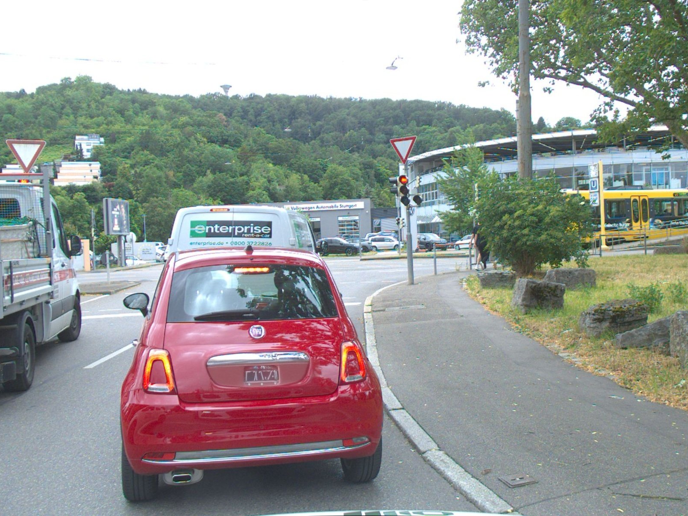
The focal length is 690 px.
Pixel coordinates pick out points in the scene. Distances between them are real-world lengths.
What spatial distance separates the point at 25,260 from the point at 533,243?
42.0 ft

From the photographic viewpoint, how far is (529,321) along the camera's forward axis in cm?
1044

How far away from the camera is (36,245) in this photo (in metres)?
8.57

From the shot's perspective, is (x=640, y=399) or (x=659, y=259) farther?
(x=659, y=259)

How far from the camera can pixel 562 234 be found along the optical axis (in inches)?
682

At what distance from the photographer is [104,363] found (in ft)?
29.5

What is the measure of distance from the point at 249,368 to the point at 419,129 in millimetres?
16322

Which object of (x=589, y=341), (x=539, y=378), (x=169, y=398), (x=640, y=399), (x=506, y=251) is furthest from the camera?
(x=506, y=251)

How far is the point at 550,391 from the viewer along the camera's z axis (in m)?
6.56

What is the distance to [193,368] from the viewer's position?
3971mm

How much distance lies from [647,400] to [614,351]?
2166mm

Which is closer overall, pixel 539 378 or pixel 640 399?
pixel 640 399

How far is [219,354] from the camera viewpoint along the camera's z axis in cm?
405

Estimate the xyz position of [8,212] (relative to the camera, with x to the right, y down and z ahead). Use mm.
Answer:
(-4159, -536, 8719)

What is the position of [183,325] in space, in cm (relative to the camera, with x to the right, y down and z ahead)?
(-97, 38, 421)

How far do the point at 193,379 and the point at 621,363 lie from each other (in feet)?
17.2

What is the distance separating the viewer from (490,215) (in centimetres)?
1854

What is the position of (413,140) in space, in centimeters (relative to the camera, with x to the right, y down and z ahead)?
(199, -317, 1963)

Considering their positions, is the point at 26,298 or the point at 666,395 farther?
the point at 26,298

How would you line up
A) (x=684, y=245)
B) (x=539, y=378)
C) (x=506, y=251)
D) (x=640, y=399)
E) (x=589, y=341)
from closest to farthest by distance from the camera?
(x=640, y=399)
(x=539, y=378)
(x=589, y=341)
(x=506, y=251)
(x=684, y=245)

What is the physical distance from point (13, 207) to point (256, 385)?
611cm

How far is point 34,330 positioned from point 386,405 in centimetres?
514

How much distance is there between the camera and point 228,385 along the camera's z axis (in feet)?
13.2
